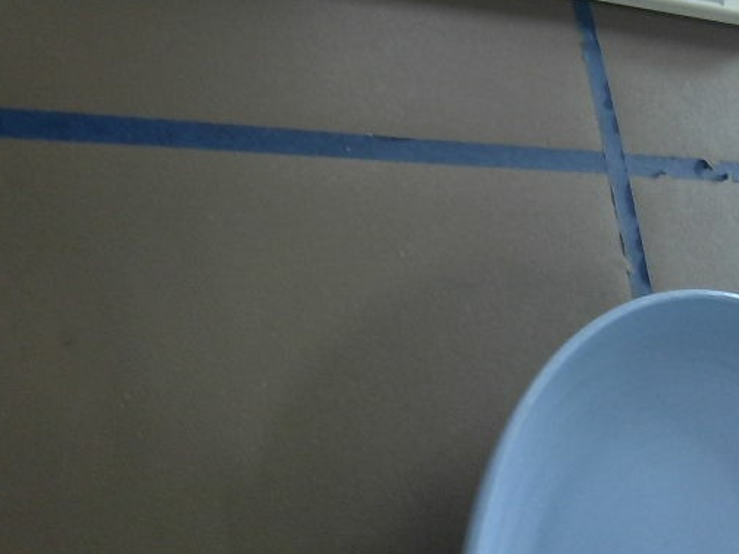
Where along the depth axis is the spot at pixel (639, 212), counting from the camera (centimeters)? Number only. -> 27.1
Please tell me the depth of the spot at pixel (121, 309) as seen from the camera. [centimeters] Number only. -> 20.1
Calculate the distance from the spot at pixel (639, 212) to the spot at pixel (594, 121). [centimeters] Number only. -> 4.2
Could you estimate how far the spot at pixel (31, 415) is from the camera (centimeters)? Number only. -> 18.6
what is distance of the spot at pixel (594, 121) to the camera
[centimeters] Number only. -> 27.8
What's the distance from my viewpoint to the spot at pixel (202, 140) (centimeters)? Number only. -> 22.4
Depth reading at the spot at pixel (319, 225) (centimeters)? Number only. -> 22.8
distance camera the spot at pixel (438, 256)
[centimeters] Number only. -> 23.8
